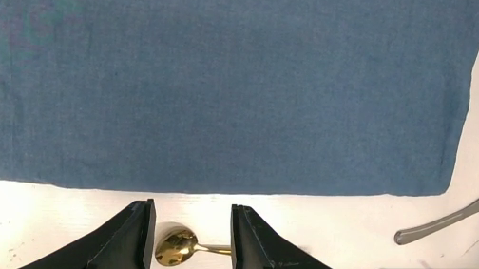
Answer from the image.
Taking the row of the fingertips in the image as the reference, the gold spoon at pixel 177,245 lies below it.
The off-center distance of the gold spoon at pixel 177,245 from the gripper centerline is 21 mm to the left.
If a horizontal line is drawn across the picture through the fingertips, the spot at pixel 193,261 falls below it.
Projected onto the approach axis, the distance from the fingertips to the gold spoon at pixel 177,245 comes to 86 mm.
